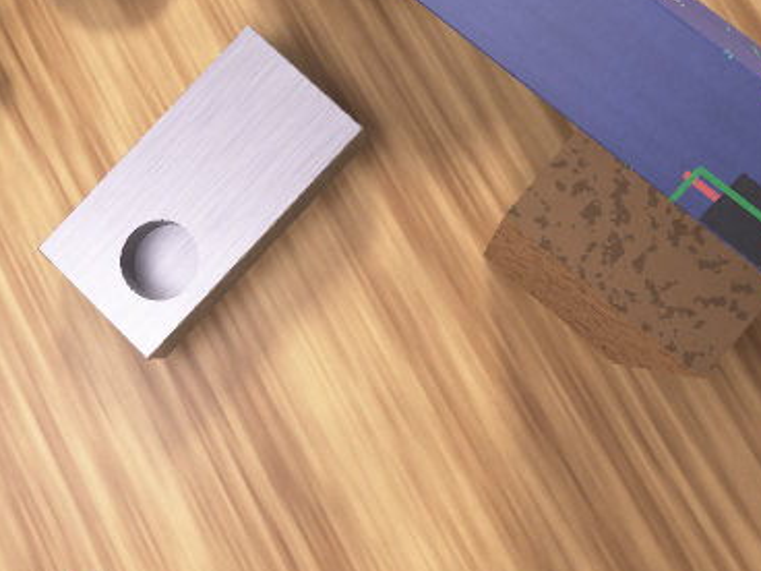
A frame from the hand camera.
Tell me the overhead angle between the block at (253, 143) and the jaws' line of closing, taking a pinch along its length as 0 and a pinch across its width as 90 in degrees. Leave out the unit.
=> 48
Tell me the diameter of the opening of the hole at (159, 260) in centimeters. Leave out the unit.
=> 2.8
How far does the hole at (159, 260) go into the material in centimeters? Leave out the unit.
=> 1.3
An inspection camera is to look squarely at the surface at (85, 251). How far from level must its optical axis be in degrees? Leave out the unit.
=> 90
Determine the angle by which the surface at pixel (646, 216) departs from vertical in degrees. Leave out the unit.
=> 90
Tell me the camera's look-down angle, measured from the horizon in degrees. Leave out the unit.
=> 85
